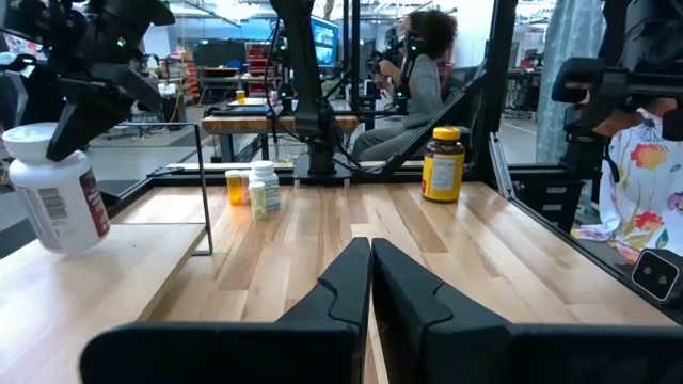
lateral correction for the white bottle at x=56, y=186 (centimetres; count left as positive) ... +30.5
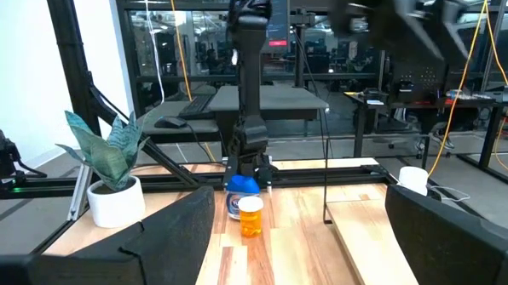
lateral correction for the white cap at x=251, y=203 (centimetres; positive means left) ... +6.2
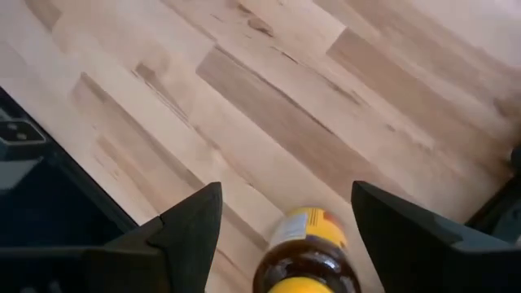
lateral correction for the large amber bottle at x=304, y=267 (centimetres; use signs: + is left) ... -1.4
